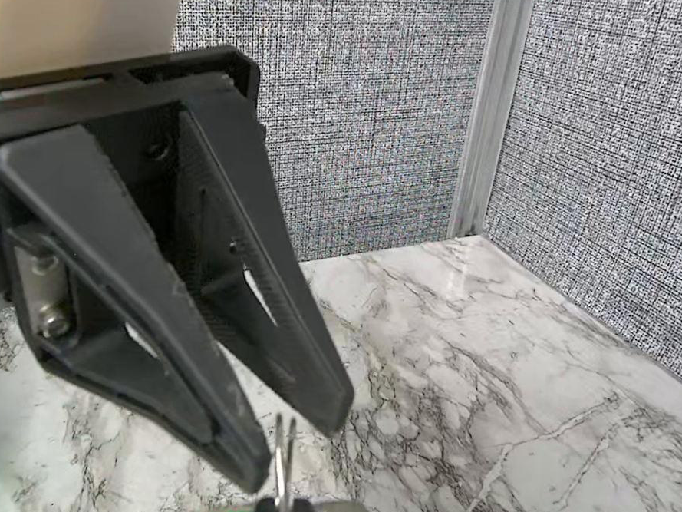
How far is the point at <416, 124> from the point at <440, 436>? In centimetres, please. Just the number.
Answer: 46.8
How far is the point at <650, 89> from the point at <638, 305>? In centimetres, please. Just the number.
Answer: 24.4
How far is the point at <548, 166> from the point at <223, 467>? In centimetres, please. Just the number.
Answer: 75.9
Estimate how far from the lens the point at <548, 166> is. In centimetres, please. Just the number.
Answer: 77.9
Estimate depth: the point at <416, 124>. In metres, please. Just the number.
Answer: 0.813
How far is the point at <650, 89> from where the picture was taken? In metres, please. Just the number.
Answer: 0.636
